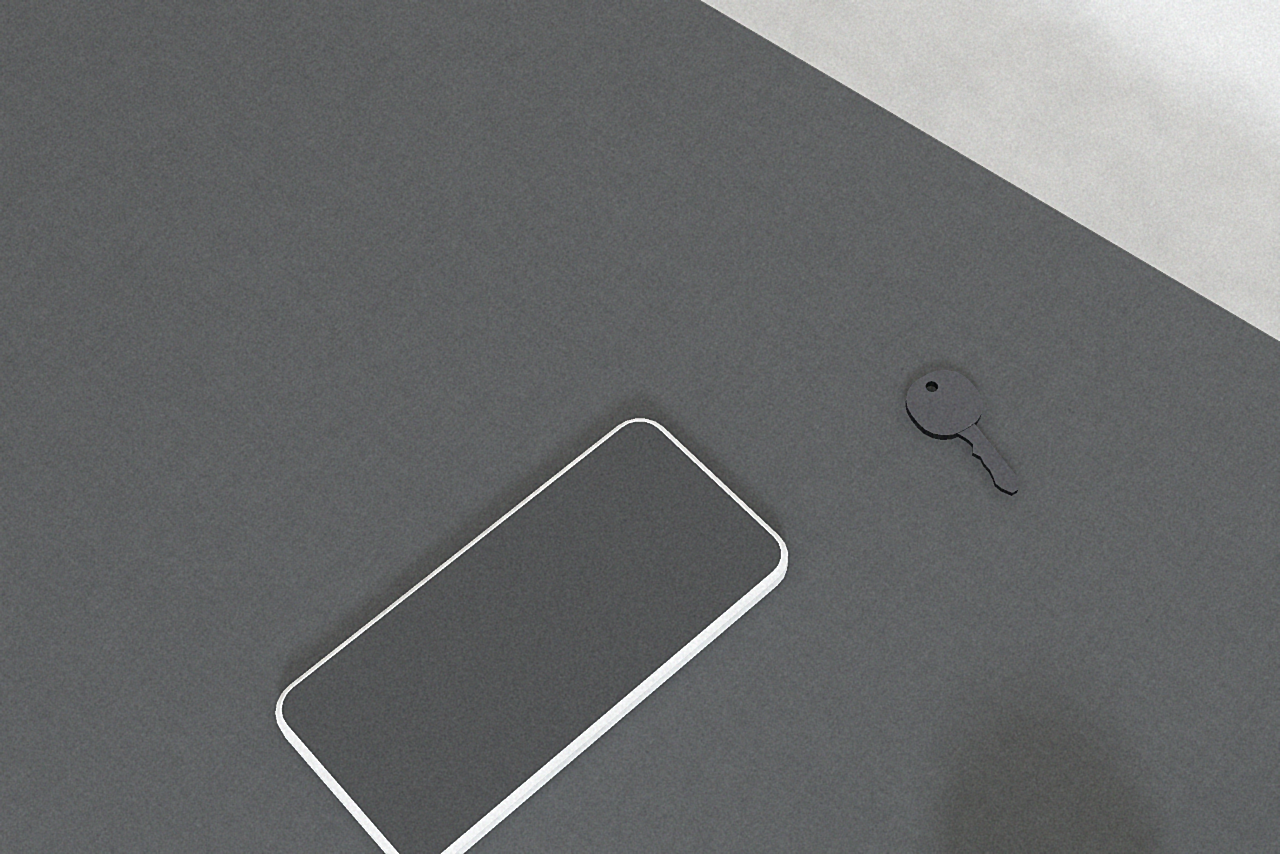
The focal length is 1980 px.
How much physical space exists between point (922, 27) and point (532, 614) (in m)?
0.495

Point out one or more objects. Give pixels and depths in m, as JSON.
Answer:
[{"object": "phone", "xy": [530, 642], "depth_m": 0.581}]

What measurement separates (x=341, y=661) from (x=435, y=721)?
3.4 cm

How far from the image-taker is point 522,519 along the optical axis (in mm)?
601

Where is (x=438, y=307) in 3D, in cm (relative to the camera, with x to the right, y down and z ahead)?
(-6.6, -3.9, 65.1)

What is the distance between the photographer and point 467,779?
560mm

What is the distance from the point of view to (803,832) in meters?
0.558

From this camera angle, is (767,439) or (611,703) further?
(767,439)

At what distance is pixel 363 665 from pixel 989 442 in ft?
0.668

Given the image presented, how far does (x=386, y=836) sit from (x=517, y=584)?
84 millimetres

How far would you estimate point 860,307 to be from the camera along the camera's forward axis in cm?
64.6

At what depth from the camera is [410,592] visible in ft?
1.937

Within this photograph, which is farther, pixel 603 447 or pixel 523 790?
pixel 603 447

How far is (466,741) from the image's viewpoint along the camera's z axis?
1.857ft

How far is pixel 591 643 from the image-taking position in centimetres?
58.0

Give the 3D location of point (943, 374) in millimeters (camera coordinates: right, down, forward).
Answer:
(96, -17, 629)

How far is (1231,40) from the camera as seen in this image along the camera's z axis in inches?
33.23

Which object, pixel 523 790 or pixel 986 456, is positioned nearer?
pixel 523 790
